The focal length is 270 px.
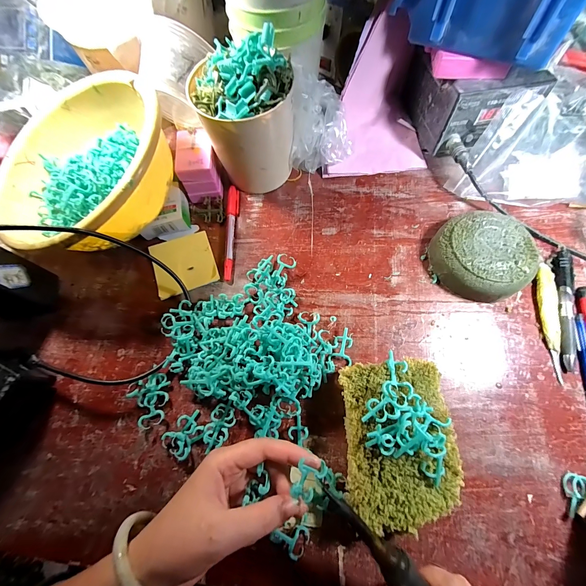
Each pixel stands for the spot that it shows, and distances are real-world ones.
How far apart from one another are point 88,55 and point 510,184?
0.559m

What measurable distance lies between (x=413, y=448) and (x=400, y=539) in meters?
0.093

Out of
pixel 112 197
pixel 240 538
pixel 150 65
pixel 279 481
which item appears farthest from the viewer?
pixel 150 65

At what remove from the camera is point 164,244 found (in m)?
0.356

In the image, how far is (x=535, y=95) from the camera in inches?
12.15

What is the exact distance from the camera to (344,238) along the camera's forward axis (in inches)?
13.91

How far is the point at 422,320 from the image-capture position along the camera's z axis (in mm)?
311

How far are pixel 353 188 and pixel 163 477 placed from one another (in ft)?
1.331

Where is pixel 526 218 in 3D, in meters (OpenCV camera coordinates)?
(0.300, -0.095, 0.350)

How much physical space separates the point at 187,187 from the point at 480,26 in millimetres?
362

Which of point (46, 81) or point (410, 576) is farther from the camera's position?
point (46, 81)

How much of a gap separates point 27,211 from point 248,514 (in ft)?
1.393

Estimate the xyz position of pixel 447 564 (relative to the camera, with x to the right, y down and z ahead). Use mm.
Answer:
(132, 232, 233)

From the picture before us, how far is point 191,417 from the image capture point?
281mm

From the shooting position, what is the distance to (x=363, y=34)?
12.72 inches

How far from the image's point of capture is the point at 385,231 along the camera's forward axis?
35.4 centimetres

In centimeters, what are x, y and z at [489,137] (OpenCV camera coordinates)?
(23.8, -18.9, 33.1)

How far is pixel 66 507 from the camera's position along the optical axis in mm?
260

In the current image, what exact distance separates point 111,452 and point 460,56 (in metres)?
0.563

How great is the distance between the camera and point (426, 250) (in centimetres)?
34.1

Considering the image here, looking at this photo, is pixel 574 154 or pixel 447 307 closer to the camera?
pixel 447 307

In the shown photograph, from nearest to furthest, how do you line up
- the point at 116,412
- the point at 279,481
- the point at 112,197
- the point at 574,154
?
the point at 279,481 < the point at 112,197 < the point at 116,412 < the point at 574,154

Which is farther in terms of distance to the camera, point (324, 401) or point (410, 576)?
point (324, 401)
